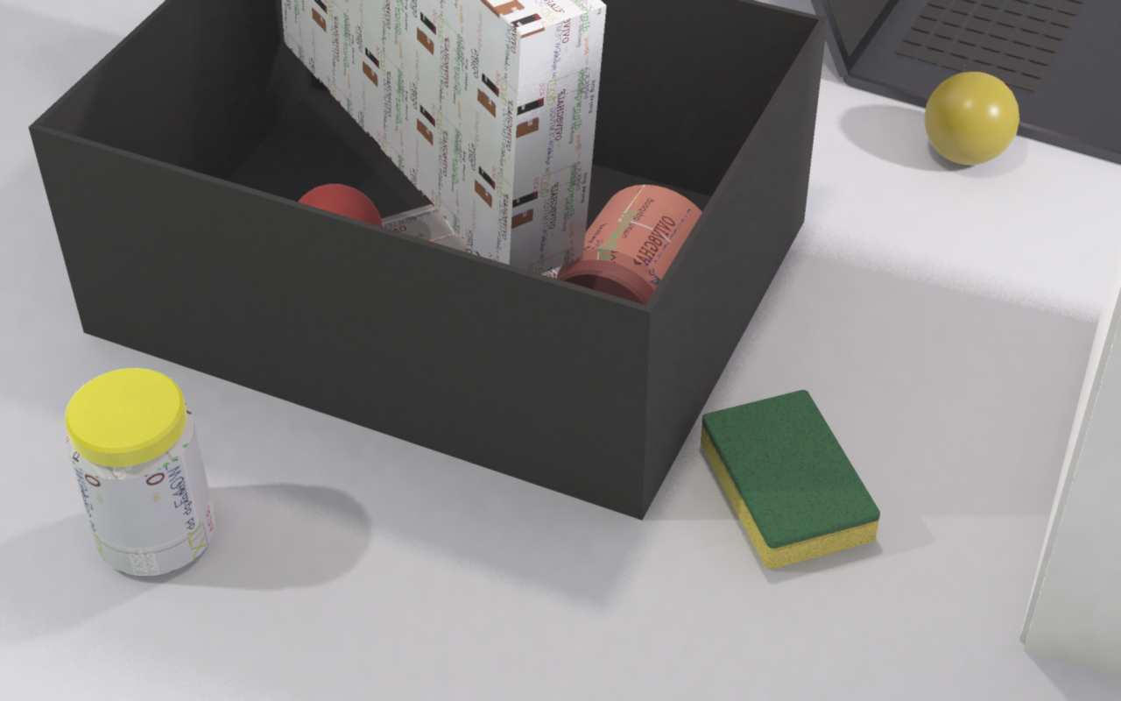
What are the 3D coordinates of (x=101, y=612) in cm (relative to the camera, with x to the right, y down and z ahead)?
(-26.2, 14.9, 101.8)

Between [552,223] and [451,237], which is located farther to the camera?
[451,237]

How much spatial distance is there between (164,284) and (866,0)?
0.605m

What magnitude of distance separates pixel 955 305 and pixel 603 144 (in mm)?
276

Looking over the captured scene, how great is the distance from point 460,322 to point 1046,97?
0.560 m

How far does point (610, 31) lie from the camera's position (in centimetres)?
121.4

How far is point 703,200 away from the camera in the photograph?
1.271m

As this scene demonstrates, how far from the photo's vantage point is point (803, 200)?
1234mm

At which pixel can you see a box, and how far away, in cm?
(472, 108), 103.0 cm

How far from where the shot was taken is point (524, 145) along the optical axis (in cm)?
100.6

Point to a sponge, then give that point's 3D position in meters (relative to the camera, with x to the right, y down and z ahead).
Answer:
(788, 478), at (0.134, 0.076, 1.052)

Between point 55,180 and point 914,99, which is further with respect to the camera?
point 914,99

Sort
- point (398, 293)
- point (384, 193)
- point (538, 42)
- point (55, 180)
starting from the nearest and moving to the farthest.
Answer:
point (538, 42) < point (398, 293) < point (55, 180) < point (384, 193)

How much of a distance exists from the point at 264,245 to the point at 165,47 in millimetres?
203

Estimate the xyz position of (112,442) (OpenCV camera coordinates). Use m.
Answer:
(-0.242, 0.050, 0.962)

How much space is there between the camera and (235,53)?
1251 mm

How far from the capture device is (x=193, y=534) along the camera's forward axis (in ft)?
3.363

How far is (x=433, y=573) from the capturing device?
103.6cm

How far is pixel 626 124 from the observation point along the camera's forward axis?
1263 mm
